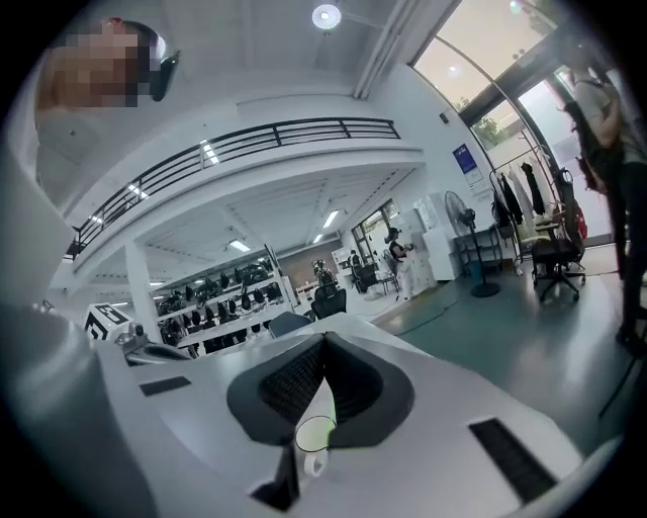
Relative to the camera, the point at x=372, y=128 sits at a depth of 2.62 meters.
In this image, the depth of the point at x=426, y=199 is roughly 2.63 meters.
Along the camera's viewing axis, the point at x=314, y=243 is 5.03 meters out.
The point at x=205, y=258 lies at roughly 3.73 meters from the camera.
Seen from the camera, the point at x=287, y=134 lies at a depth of 2.19 meters.
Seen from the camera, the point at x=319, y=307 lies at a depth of 1.85 meters.
